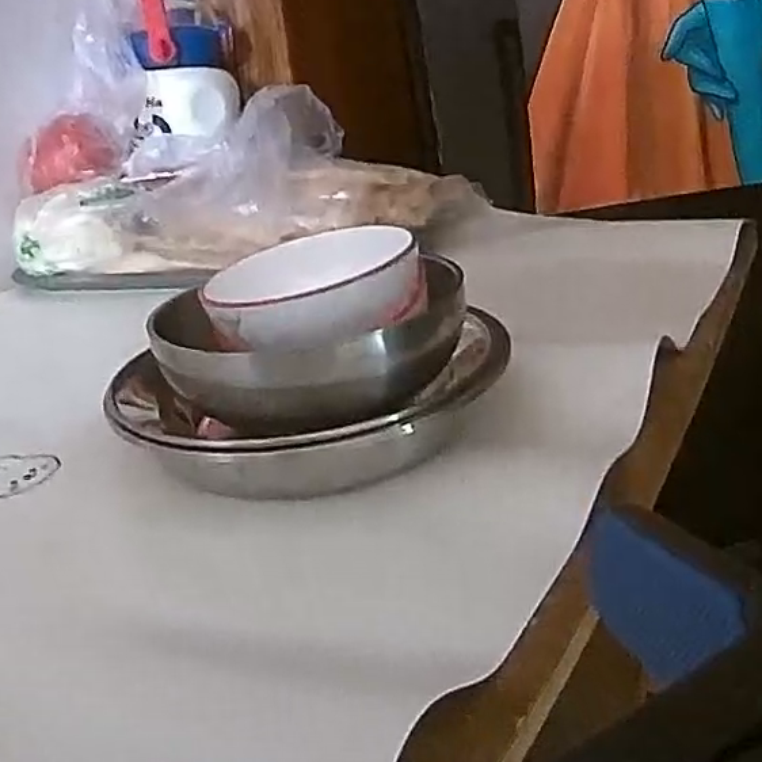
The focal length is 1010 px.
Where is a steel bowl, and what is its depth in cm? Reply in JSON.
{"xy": [365, 376], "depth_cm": 35.9}
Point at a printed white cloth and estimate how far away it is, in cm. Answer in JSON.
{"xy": [132, 627], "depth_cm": 29.9}
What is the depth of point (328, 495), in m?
0.36
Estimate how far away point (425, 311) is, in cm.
37.5
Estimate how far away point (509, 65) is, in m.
1.01
